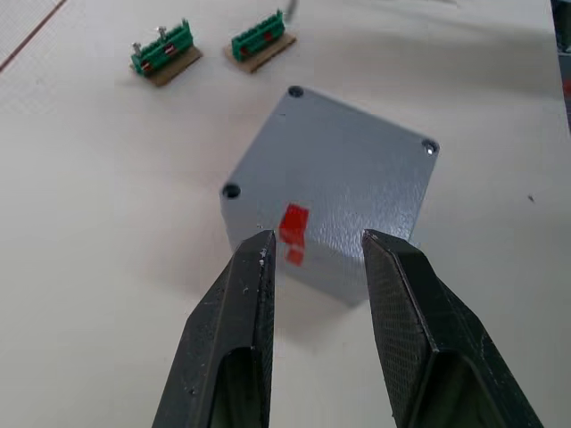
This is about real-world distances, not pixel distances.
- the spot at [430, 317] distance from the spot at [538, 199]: 8.3 inches
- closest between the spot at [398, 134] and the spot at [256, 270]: the spot at [256, 270]
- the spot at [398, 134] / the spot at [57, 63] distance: 9.4 inches
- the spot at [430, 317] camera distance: 2.4 inches
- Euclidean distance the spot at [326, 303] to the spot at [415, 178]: 2.9 inches
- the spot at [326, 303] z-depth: 6.9 inches
